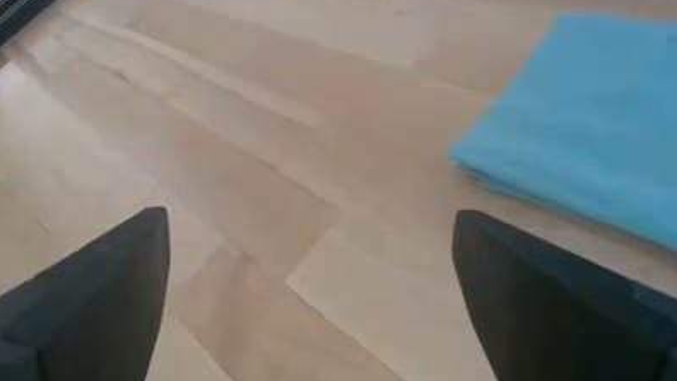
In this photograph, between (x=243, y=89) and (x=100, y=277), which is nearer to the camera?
(x=100, y=277)

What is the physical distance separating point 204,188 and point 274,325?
10.5 cm

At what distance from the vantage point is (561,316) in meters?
0.080

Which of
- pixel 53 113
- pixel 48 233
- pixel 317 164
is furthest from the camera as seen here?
pixel 53 113

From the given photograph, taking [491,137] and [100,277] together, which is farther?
[491,137]

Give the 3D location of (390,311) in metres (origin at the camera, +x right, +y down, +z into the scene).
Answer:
(0.020, 0.050, 0.238)

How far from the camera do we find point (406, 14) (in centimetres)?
35.6

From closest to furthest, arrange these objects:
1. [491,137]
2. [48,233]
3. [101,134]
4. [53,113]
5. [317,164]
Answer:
[491,137], [317,164], [48,233], [101,134], [53,113]

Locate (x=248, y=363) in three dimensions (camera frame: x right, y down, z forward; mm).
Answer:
(-40, 75, 245)

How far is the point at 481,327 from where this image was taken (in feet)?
0.336

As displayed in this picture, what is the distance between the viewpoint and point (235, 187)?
12.40 inches

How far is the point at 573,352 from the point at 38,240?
354 millimetres

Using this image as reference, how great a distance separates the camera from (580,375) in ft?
0.254

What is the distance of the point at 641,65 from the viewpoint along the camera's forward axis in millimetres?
261

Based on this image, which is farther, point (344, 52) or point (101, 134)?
point (101, 134)

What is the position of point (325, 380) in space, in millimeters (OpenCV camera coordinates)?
(-6, 76, 230)

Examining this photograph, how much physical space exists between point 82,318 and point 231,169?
261mm

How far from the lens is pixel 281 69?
36.8 centimetres

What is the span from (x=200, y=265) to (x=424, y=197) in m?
0.119

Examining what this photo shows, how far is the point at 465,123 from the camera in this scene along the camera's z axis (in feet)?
0.935

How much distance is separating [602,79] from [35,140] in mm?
402

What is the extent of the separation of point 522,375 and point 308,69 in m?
0.290

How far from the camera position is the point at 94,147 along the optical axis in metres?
0.389
